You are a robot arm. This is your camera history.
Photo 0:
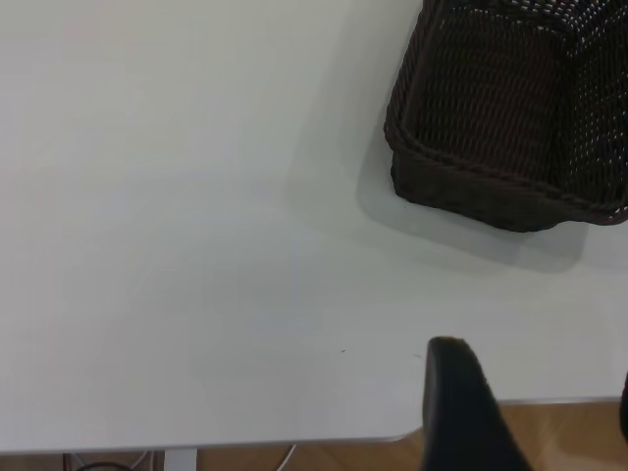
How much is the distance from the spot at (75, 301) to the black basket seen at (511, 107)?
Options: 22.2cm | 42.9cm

42.9cm

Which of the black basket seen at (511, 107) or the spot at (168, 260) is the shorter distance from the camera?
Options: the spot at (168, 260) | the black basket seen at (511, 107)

the spot at (168, 260)

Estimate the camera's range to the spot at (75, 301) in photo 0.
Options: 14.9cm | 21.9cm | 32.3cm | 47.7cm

47.7cm

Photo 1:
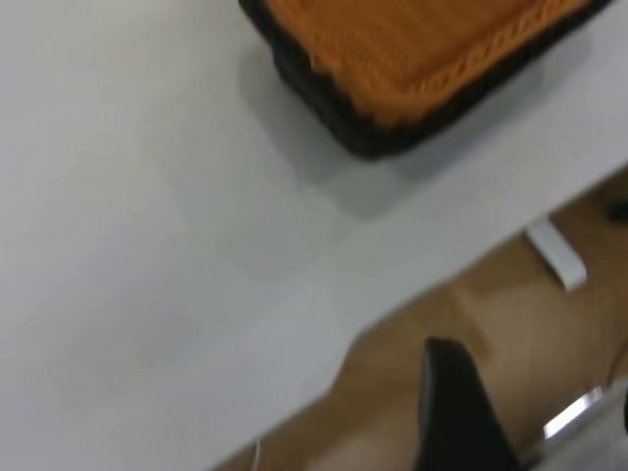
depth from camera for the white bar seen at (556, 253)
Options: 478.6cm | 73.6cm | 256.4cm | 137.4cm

137.4cm

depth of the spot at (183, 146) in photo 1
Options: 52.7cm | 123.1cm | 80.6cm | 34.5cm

52.7cm

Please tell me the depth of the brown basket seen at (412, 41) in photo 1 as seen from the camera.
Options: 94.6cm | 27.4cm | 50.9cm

50.9cm

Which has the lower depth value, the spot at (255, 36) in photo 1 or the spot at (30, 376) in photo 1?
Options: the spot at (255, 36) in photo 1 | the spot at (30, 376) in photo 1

the spot at (30, 376) in photo 1

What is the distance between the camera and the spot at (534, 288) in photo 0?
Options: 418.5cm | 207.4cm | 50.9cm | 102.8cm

50.9cm

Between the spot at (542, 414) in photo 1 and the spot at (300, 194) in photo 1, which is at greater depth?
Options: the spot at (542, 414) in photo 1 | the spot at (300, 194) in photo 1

the spot at (542, 414) in photo 1

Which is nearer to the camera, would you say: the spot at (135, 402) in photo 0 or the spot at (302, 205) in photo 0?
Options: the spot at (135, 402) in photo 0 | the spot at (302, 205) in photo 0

the spot at (135, 402) in photo 0

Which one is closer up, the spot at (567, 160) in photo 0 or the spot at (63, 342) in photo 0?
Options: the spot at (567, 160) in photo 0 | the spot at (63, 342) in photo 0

the spot at (63, 342) in photo 0

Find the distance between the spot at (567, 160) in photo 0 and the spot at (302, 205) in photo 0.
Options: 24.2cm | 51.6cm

24.2cm

